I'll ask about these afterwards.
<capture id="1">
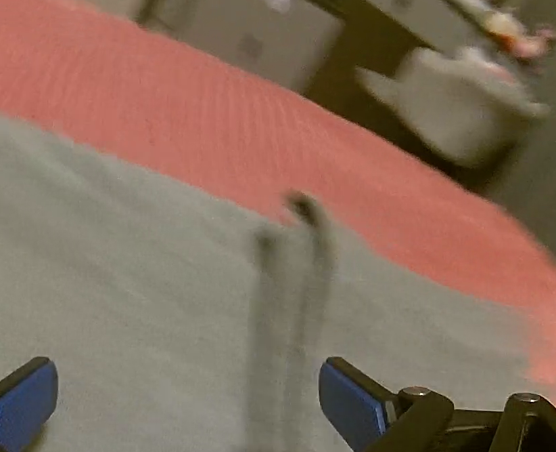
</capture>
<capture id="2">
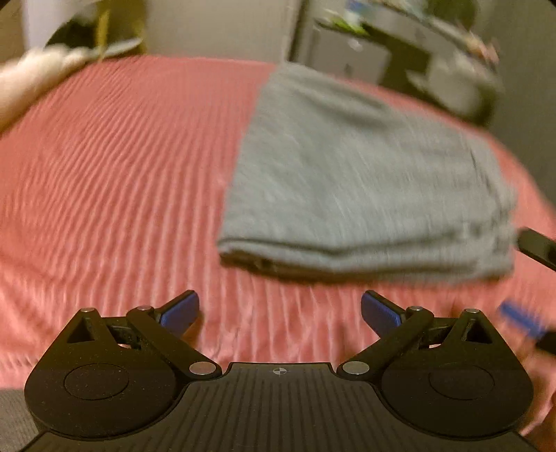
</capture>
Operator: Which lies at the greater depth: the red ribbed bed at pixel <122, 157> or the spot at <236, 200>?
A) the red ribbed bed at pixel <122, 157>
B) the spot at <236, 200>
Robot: A)
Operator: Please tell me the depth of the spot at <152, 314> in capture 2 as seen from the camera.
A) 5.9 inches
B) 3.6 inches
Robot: B)
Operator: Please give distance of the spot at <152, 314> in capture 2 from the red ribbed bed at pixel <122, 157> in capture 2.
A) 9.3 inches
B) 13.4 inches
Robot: A)
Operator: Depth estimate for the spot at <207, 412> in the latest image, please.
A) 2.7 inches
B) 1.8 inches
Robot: B)
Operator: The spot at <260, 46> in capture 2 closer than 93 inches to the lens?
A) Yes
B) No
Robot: A)
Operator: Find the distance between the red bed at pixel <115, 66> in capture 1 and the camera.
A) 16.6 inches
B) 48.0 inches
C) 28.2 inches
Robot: A)
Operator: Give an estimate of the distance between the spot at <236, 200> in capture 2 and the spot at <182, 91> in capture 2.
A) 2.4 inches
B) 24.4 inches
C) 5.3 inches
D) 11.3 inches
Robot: D)
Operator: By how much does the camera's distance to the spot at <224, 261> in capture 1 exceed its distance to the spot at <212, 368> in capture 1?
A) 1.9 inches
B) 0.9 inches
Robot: A)
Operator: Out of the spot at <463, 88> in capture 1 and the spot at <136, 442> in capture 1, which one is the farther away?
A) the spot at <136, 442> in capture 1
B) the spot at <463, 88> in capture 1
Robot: B)
